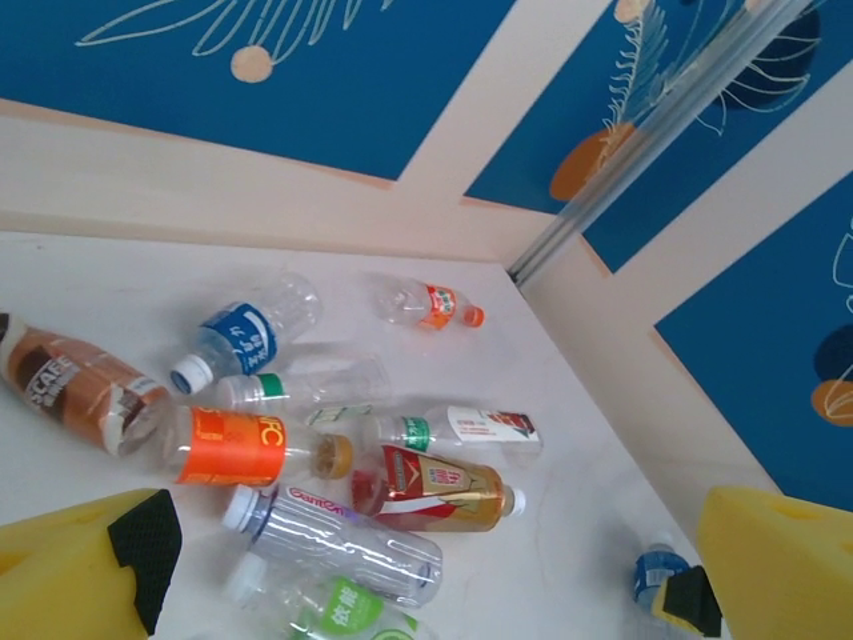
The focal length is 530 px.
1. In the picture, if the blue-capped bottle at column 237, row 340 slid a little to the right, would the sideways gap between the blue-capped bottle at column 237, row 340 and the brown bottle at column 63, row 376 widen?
yes
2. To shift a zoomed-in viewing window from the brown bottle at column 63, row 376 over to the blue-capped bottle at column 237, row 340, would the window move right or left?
right
